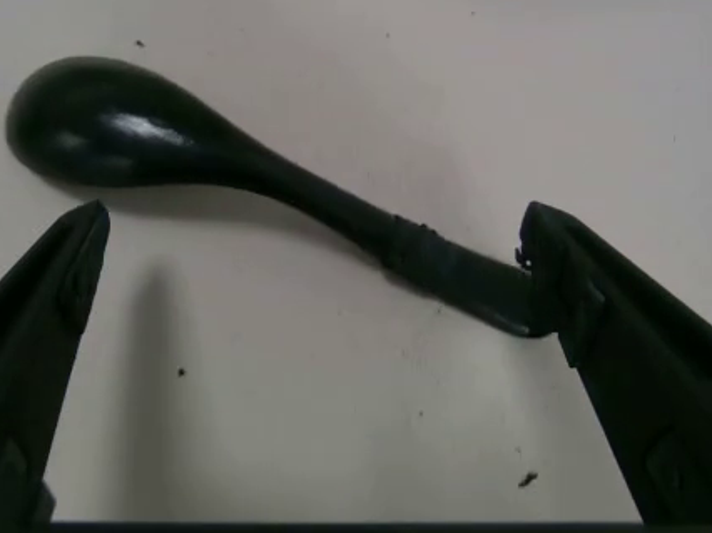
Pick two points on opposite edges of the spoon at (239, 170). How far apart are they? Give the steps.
Physical size ≈ 12.4 cm
Edges: (16, 95), (465, 247)
Size in the image = √((465 - 16)² + (247 - 95)²) = 474 px
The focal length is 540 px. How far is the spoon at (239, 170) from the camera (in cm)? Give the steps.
Depth = focal length · physical size / size in the image = 540 · 12.4 / 474 = 14.1 cm
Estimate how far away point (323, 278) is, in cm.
14.3
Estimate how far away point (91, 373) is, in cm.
13.1
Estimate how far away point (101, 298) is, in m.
0.136
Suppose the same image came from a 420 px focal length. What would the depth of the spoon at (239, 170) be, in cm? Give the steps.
Depth = focal length · physical size / size in the image = 420 · 12.4 / 474 = 11.0 cm
